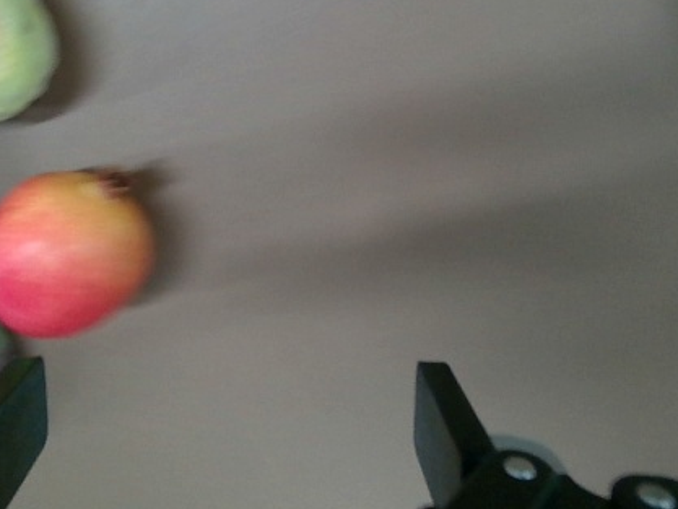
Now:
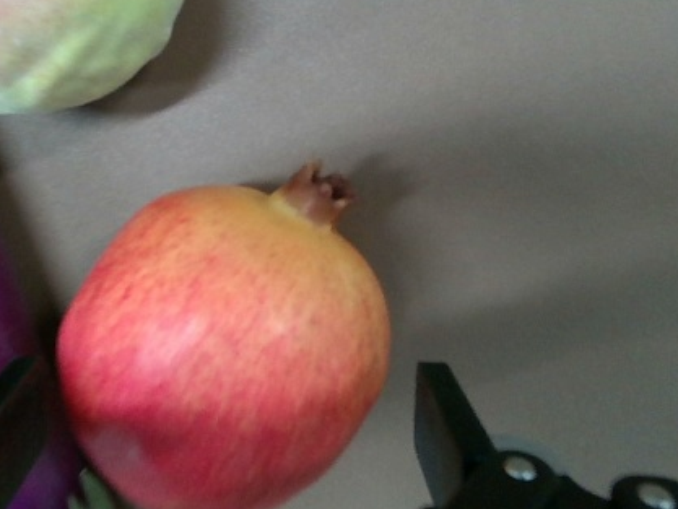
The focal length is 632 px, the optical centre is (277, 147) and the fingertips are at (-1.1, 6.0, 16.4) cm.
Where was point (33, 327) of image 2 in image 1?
out of view
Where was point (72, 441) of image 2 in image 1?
out of view
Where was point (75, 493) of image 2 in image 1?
out of view
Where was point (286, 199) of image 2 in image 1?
[88, 186]
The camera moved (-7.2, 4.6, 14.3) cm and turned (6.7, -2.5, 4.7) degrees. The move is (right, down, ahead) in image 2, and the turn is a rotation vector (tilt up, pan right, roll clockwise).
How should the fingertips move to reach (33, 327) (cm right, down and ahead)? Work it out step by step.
Match in image 1: out of view, so can't triangulate
Estimated depth ≈ 18.6 cm
Right of the camera = (x - centre x) × depth / focal length = (33 - 277) × 18.6 / 632 = -7.2 cm
Down from the camera = (y - centre y) × depth / focal length = (327 - 147) × 18.6 / 632 = 5.3 cm
Offset = (right, down, depth) - fingertips = (-7.2, 5.3, 18.6) - (-1.1, 6.0, 16.4) = (-6.1, -0.7, 2.2) cm
Between the fingers? no
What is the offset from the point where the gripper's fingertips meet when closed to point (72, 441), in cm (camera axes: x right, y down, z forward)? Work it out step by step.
Match in image 1: out of view, so can't triangulate
Estimated depth ≈ 17.7 cm
Right of the camera = (x - centre x) × depth / focal length = (72 - 277) × 17.7 / 632 = -5.7 cm
Down from the camera = (y - centre y) × depth / focal length = (441 - 147) × 17.7 / 632 = 8.2 cm
Offset = (right, down, depth) - fingertips = (-5.7, 8.2, 17.7) - (-1.1, 6.0, 16.4) = (-4.6, 2.2, 1.3) cm
Between the fingers? no
